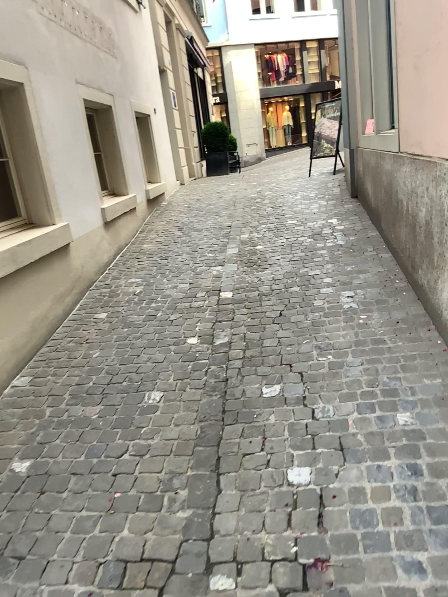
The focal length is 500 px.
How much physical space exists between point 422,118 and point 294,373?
5.69 feet

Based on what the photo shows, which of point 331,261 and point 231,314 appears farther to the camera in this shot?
point 331,261

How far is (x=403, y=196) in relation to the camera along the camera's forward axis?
3.36 meters

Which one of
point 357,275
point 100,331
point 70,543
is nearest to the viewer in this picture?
point 70,543

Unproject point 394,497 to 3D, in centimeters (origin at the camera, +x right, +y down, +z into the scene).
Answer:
(62, 75, 180)

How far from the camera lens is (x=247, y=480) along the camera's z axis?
202cm

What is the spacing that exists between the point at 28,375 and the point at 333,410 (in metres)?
1.86

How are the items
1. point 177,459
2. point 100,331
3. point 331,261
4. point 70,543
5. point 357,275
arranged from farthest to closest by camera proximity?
point 331,261
point 357,275
point 100,331
point 177,459
point 70,543

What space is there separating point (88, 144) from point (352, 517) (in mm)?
4306

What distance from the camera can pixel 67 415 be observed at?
8.58 feet

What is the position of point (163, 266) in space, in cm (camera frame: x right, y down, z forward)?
(-58, -25, 482)

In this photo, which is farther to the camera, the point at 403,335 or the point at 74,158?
the point at 74,158

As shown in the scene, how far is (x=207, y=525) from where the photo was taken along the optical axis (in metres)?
1.84

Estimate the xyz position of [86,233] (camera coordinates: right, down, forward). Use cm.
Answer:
(-127, -55, 461)

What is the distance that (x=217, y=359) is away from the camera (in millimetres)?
3002

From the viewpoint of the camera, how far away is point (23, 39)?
145 inches

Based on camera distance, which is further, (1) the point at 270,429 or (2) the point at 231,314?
(2) the point at 231,314

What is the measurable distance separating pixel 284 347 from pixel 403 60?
1869mm

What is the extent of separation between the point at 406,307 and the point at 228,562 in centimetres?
208

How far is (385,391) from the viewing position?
94.3 inches

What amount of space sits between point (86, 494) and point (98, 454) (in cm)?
25

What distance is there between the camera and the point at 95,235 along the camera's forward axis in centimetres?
481

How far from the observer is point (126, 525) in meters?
1.89
